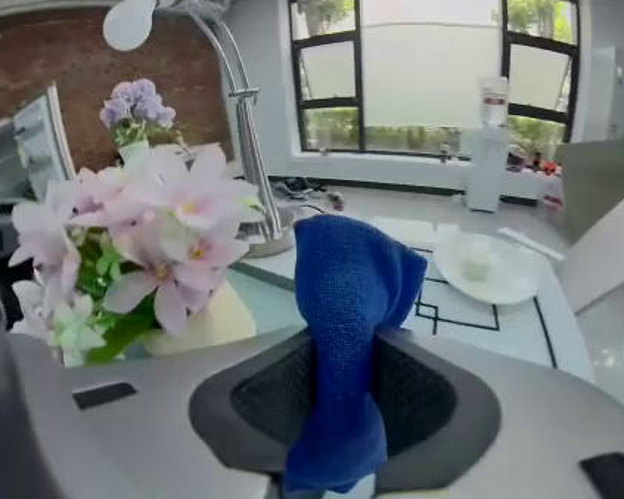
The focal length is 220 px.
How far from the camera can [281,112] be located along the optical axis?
8.723ft

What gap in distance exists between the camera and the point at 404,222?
1902 mm

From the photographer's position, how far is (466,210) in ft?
6.339

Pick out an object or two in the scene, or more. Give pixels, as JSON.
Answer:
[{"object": "cream flower pot", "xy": [216, 321]}]

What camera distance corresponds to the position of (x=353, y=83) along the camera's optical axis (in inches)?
90.24

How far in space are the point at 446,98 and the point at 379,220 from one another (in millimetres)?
1704

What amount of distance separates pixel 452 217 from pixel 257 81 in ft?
9.815

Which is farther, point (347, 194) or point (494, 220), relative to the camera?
point (347, 194)

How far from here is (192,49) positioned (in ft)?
7.092

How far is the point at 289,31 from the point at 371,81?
1.322 metres

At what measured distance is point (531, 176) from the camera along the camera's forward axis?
1.590 meters

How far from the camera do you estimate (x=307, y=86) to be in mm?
2581

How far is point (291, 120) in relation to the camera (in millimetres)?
2751

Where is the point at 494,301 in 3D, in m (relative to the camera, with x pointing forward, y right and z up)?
(0.204, 0.206, -0.068)

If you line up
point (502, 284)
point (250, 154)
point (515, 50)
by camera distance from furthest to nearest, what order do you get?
point (515, 50)
point (250, 154)
point (502, 284)

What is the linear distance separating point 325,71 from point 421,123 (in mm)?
1431

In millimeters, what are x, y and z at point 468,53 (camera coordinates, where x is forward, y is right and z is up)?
(1479, 1635, 2119)
